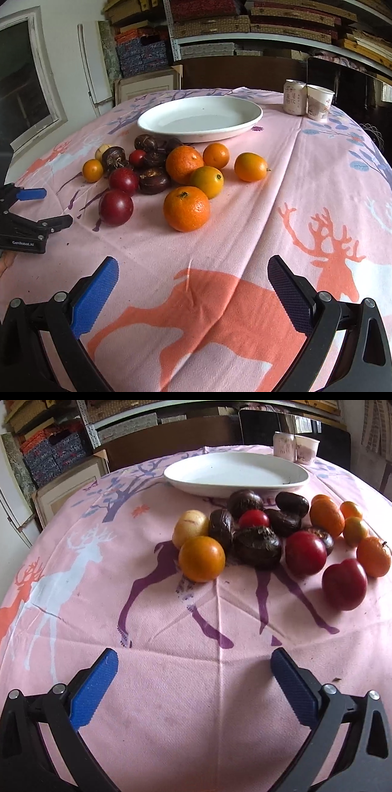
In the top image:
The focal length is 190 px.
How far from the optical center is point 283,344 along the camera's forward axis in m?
0.086

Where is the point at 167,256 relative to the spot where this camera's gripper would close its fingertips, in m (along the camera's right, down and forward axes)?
(-0.025, 0.010, 0.030)

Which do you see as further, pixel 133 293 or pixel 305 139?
pixel 305 139

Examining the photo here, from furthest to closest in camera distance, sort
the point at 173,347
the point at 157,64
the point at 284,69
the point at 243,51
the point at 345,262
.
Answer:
the point at 157,64 > the point at 243,51 > the point at 284,69 > the point at 345,262 > the point at 173,347

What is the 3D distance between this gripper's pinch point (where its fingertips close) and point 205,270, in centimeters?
2.4

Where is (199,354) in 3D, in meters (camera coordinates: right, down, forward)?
(0.003, 0.106, 0.091)

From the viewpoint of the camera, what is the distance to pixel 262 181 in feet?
0.718

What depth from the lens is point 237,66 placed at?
3.241 feet

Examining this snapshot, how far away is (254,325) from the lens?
0.103 meters

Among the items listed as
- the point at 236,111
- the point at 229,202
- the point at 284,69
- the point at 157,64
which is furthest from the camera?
the point at 157,64

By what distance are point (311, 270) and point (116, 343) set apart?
16.8 centimetres

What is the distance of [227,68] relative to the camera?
1.021 metres

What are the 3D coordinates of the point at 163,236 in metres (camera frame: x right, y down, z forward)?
(-0.032, 0.039, 0.176)

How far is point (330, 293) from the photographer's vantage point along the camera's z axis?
0.106 metres

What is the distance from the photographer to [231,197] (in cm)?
20.7

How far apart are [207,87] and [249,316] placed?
1349mm

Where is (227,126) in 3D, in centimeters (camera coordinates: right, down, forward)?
(6.1, -13.7, 34.4)

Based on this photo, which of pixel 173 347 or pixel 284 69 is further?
pixel 284 69

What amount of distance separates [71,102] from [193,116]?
1297mm

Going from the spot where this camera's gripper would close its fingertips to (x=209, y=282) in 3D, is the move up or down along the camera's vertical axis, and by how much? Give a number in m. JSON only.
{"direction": "down", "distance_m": 0.024}

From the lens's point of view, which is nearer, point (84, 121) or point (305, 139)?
point (305, 139)

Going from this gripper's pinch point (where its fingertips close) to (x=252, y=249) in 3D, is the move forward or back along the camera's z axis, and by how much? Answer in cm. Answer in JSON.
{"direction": "forward", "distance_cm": 2.4}

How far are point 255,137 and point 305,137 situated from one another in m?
0.100

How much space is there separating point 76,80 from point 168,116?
1.300m

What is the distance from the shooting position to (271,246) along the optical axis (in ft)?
0.494

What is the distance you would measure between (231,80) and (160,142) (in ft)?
3.393

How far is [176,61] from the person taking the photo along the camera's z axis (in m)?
1.112
